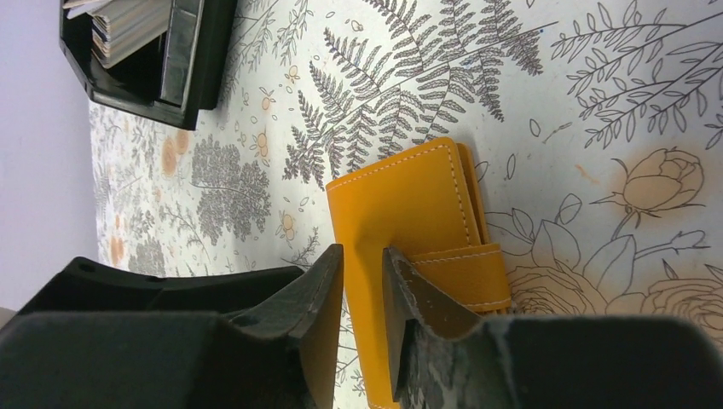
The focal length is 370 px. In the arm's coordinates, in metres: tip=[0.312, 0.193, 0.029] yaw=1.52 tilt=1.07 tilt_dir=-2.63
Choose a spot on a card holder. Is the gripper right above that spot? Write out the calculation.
Card holder: pixel (405, 204)
Going straight down, the gripper lands at: (379, 251)
Error right in the image: about 0.012 m
Error up in the image: about 0.021 m
Image right, in the arm's axes = (cos(yaw), sin(yaw)) = (cos(1.52), sin(1.52)) = (0.051, 0.999)
Image up, in the arm's axes = (-sin(yaw), cos(yaw)) = (-0.999, 0.051)
Move = error right * image right + error up * image up = 0.012 * (0.051, 0.999) + 0.021 * (-0.999, 0.051) = (-0.020, 0.013) m
Goal = tip + move = (0.312, 0.193) + (-0.020, 0.013) = (0.292, 0.206) m
Length of the move = sqrt((-0.020)^2 + 0.013^2) = 0.024 m
Lined up (within 0.02 m)? 0.024 >= 0.02, so no
